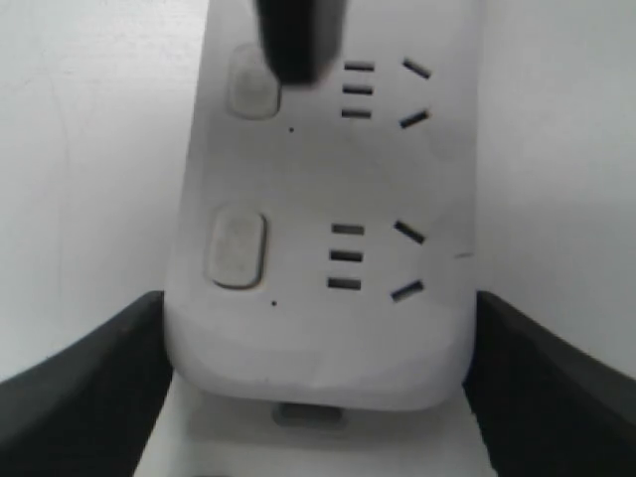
**Question:** Please verify whether the lens is less than 0.2 m from pixel (329, 291). (yes/no)
**Answer:** Yes.

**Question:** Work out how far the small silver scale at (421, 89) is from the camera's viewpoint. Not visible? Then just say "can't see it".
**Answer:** can't see it

**Question:** Depth of the power strip at (318, 338) from the viewer? Not visible? Then just say "can't see it".
**Answer:** From the viewpoint of this photo, the power strip at (318, 338) is 0.102 m away.

